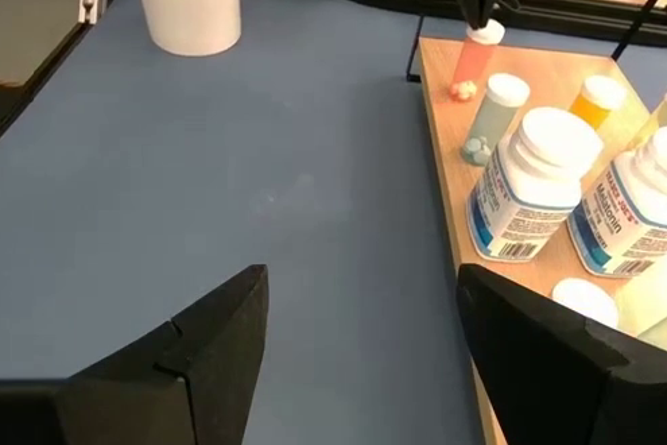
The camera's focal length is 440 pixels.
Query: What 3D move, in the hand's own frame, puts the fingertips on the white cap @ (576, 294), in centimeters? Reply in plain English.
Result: The TCP reaches the white cap @ (576, 294) after a tool-frame translation of 9.2 cm right, 4.1 cm down and 6.4 cm forward.
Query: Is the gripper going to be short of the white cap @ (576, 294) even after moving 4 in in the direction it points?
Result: No
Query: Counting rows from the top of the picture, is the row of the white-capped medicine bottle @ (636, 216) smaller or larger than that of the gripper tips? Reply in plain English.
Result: The row number is smaller for the white-capped medicine bottle @ (636, 216).
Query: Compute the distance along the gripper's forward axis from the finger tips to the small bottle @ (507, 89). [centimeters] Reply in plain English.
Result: Along the gripper's pointing direction, the small bottle @ (507, 89) lies ahead of the fingertips by 18.5 cm.
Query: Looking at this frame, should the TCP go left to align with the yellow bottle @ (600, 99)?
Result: No
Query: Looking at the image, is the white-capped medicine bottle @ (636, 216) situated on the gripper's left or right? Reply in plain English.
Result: To line up with the white-capped medicine bottle @ (636, 216), the gripper must shift right.
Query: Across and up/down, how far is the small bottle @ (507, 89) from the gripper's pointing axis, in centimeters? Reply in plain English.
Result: In the gripper frame, pointing the fingers straight at the small bottle @ (507, 89) calls for a shift of 9.8 cm right and 3.1 cm up.
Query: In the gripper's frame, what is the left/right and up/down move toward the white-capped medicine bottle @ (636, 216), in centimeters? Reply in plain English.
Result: The alignment correction needed for the white-capped medicine bottle @ (636, 216) in the gripper's frame is 14.9 cm right and 2.6 cm down.
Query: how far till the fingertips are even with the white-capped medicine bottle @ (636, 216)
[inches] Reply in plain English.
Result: To be level with the white-capped medicine bottle @ (636, 216), the gripper must still advance 4.6 in.
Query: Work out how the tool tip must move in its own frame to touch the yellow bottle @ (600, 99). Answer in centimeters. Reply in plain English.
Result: The fingertips will meet the yellow bottle @ (600, 99) after a gripper-frame move of 15.9 cm right, 2.6 cm up and 18.9 cm forward.
